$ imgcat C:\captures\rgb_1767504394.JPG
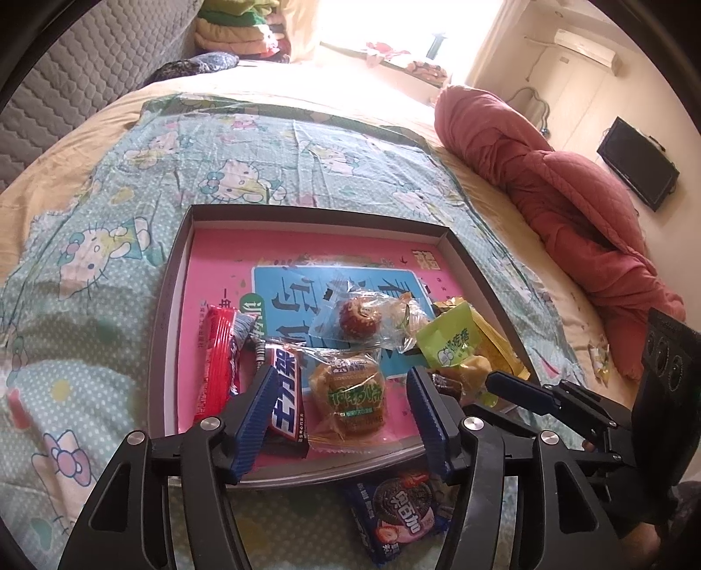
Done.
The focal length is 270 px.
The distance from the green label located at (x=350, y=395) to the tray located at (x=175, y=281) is 14.9 cm.
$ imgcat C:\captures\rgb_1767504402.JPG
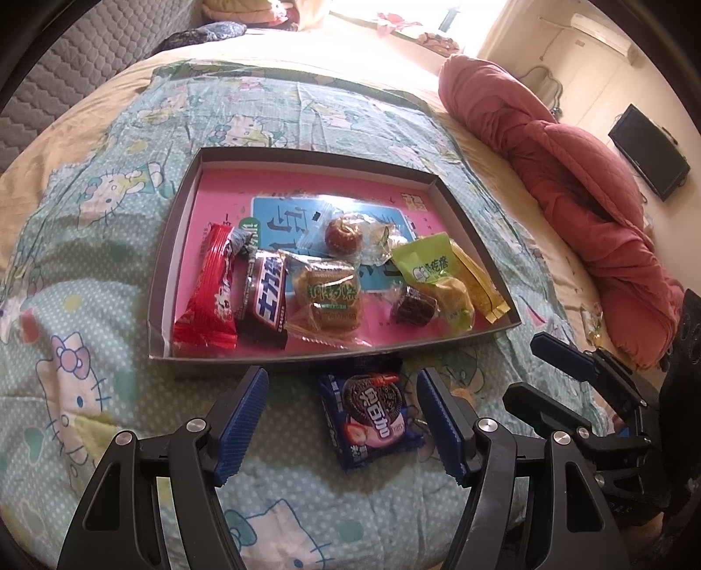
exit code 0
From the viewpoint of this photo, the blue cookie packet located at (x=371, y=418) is 15.3 cm away.
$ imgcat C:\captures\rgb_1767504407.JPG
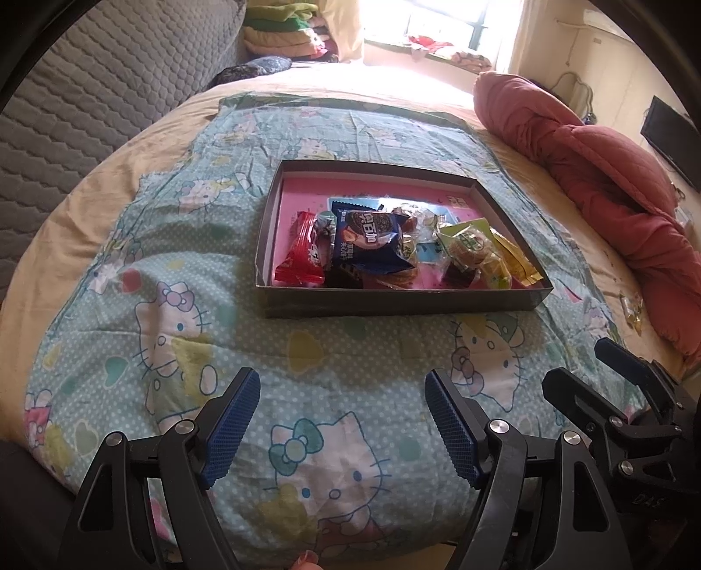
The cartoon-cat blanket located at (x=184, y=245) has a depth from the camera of 25.1 cm.
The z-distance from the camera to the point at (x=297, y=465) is 14.2 cm.
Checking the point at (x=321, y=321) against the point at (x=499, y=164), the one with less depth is the point at (x=321, y=321).
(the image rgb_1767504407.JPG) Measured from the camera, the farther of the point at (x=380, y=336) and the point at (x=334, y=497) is the point at (x=380, y=336).
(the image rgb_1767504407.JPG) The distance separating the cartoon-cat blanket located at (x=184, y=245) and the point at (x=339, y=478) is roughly 26.4 cm.
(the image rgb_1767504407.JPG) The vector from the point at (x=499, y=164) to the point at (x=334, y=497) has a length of 68.6 cm.
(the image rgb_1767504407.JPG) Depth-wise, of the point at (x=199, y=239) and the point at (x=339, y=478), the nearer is the point at (x=339, y=478).
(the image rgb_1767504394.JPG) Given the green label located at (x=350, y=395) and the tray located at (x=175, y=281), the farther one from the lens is the tray.
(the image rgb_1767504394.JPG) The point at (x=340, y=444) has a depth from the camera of 13.7 cm.
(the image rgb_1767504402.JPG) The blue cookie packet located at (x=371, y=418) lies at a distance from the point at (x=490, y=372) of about 13.6 cm.
